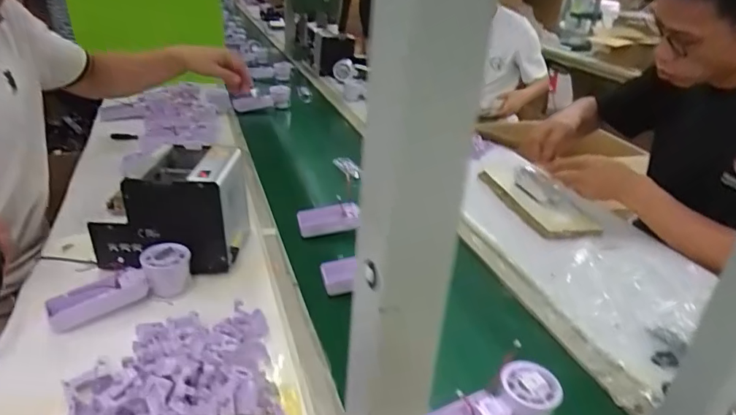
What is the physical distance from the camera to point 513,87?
73.84 inches

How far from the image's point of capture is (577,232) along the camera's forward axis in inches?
31.91

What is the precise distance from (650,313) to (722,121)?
0.491m

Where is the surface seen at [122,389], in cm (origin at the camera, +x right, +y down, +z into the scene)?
(-23.3, 17.2, 46.3)

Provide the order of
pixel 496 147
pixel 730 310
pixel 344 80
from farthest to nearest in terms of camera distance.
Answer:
pixel 344 80
pixel 496 147
pixel 730 310

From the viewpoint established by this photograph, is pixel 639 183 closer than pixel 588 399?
No

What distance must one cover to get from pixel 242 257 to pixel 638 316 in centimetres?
54.8

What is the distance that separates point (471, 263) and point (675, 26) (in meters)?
0.476

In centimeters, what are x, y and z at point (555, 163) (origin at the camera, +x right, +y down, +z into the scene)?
(34.9, -8.2, 90.9)

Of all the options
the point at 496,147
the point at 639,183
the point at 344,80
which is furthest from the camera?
the point at 344,80

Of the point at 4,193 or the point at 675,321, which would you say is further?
the point at 4,193

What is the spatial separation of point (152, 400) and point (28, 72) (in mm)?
708

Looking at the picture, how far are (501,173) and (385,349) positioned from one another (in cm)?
69.8

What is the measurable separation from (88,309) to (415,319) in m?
0.427

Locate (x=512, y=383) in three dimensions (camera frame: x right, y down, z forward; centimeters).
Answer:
(14.7, 17.9, 49.9)

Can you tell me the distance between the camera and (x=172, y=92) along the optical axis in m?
1.400

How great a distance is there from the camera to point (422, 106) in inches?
10.21

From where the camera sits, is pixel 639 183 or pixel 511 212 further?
pixel 511 212

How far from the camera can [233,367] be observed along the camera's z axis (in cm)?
49.0

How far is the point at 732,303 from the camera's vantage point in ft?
1.376

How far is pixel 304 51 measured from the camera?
229.2 cm

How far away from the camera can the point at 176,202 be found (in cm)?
64.2

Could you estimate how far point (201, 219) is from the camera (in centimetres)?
65.0
